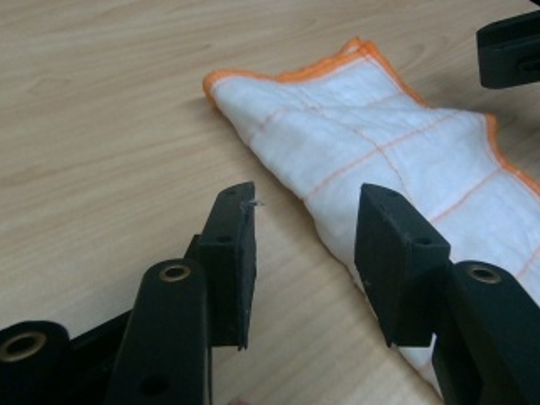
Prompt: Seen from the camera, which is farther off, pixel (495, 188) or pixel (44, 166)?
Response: pixel (495, 188)

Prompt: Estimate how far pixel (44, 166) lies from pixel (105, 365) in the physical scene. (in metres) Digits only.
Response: 0.137

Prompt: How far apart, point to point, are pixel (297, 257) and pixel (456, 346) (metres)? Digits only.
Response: 0.099

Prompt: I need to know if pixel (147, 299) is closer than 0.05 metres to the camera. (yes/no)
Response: no

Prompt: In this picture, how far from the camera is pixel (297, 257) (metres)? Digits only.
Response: 0.165

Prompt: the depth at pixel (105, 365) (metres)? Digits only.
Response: 0.064

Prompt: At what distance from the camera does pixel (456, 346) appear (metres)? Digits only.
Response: 0.068

